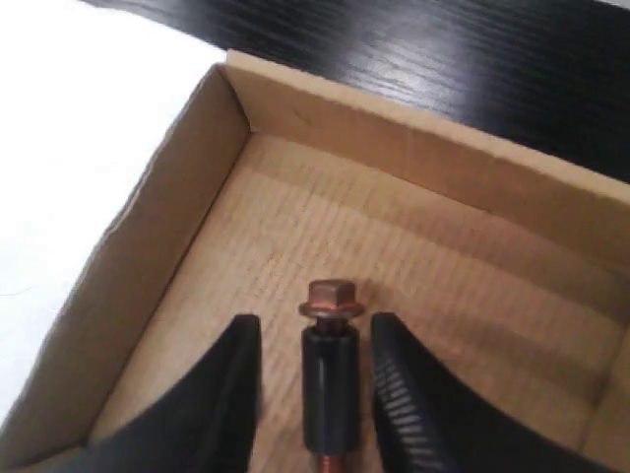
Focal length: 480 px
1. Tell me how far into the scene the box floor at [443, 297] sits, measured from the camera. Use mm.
168
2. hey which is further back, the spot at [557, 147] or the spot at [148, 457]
spot at [557, 147]
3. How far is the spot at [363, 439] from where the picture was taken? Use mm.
161
